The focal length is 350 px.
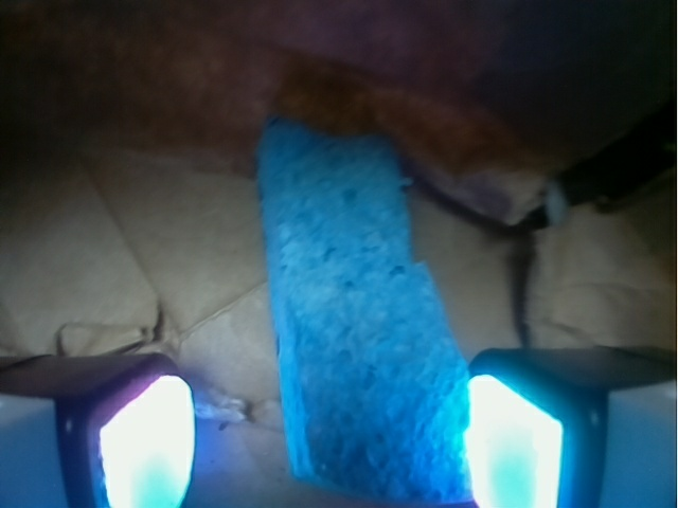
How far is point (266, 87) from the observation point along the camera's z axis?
0.07 m

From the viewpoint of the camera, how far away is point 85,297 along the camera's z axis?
0.07 meters

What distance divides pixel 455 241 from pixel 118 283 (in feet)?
0.25

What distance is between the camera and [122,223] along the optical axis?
79 mm

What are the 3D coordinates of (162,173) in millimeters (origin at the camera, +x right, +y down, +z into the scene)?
(-37, -20, 79)

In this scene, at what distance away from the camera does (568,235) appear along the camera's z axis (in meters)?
0.07

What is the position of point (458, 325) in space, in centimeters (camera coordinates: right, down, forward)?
(3.0, 1.4, 7.6)

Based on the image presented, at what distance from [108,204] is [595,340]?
0.11 m

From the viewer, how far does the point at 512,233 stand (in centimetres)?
7.6

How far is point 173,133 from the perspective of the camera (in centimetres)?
7.7

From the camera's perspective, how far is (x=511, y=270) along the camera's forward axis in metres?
0.08

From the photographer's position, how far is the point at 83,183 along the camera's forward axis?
0.257 feet

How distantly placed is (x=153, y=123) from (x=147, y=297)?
39mm

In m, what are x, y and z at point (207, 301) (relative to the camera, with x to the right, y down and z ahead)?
(-0.026, 0.009, 0.077)

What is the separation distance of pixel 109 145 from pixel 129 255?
0.085 feet

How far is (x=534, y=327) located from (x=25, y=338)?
0.361ft

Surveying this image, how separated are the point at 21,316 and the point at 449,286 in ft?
0.31

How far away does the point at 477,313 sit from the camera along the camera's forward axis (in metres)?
0.08
